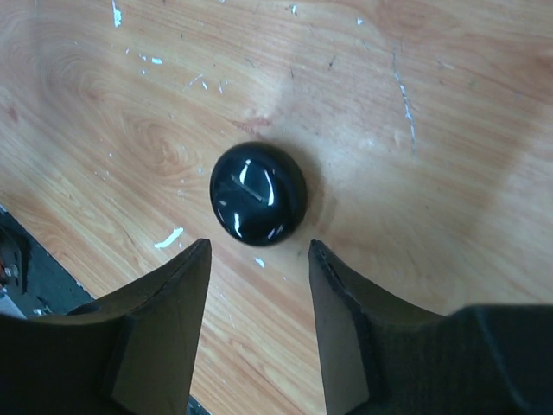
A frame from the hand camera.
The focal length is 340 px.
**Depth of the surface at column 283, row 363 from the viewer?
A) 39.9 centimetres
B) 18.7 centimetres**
B

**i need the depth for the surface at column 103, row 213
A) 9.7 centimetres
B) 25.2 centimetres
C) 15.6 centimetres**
B

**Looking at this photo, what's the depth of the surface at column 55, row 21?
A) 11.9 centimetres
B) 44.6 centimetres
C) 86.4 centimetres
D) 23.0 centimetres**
D

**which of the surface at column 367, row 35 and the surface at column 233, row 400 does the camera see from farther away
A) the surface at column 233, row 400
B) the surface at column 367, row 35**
A

